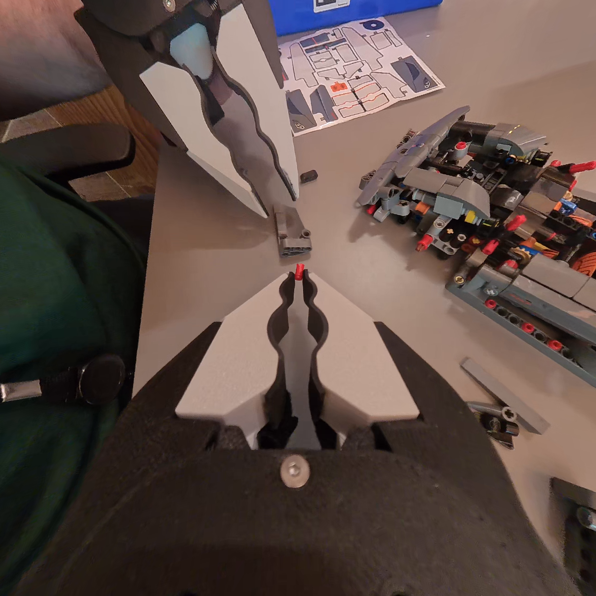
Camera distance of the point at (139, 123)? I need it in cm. ~48.3 cm.
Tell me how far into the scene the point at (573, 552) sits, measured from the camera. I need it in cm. ~12.1 cm.
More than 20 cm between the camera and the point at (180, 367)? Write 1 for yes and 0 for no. 0
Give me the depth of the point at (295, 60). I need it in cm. ~27.9 cm.
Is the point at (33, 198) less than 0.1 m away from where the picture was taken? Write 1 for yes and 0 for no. 0
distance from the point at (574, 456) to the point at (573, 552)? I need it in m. ~0.045 m.
